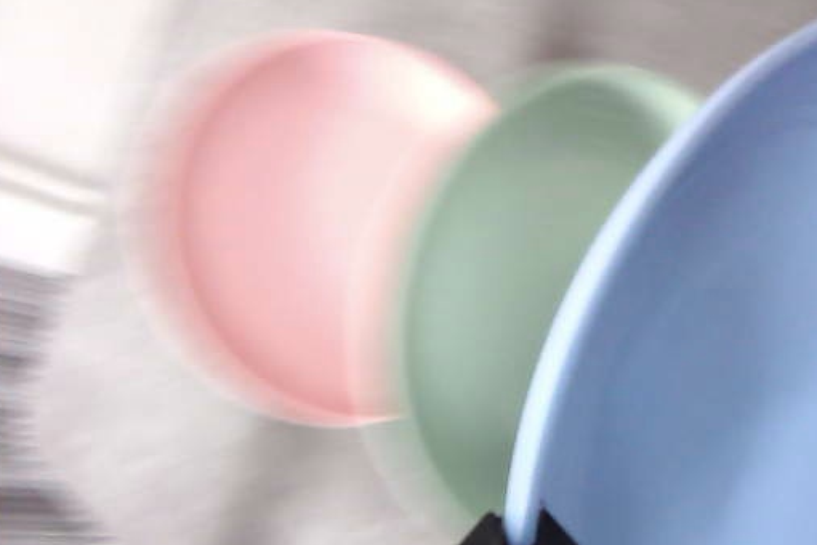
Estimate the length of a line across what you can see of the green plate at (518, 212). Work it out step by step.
Actual size ≈ 15.1 cm
Edge pixels: (421, 444), (604, 66)
Size in pixels = √((604 - 421)² + (444 - 66)²) = 420 px
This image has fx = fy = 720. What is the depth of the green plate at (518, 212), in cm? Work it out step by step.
Distance = focal length × actual size / size in pixels = 720 × 15.1 / 420 = 25.9 cm
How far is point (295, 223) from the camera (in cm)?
39.3
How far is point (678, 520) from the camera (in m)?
0.169
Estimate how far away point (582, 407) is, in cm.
14.4
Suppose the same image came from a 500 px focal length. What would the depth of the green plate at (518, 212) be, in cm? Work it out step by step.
Distance = focal length × actual size / size in pixels = 500 × 15.1 / 420 = 18.0 cm
